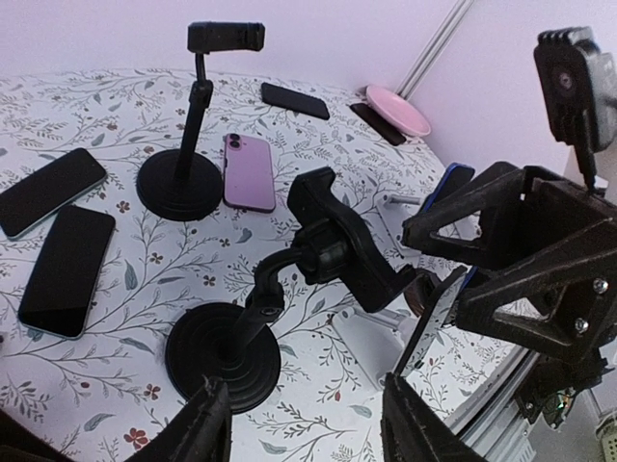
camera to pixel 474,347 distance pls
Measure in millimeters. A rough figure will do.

Looks like 438 mm.

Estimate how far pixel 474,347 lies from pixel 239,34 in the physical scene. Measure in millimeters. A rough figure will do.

My estimate is 517 mm.

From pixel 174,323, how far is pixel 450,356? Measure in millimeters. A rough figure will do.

Straight line: 363 mm.

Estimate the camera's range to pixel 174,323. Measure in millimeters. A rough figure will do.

Looks like 285 mm.

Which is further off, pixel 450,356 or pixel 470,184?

Looks like pixel 450,356.

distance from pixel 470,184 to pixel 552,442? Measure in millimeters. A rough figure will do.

It comes to 571 mm.

